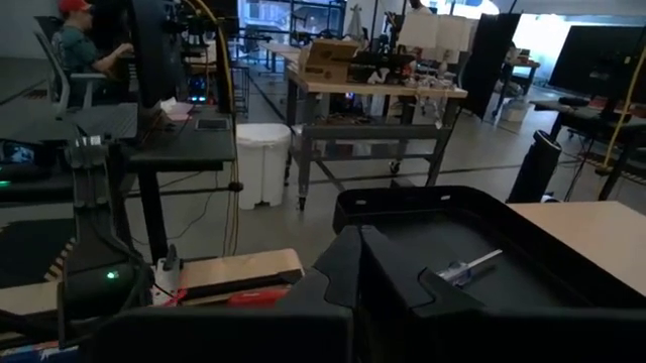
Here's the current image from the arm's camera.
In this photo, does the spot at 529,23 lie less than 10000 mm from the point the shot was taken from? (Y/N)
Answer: Y
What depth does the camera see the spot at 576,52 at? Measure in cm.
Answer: Approx. 215.3 cm
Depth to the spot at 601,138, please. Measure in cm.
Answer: Approx. 205.5 cm
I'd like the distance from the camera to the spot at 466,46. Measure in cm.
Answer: Approx. 221.2 cm
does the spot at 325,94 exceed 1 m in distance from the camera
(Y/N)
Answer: Y
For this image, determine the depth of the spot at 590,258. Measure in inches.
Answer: Approx. 41.4 in
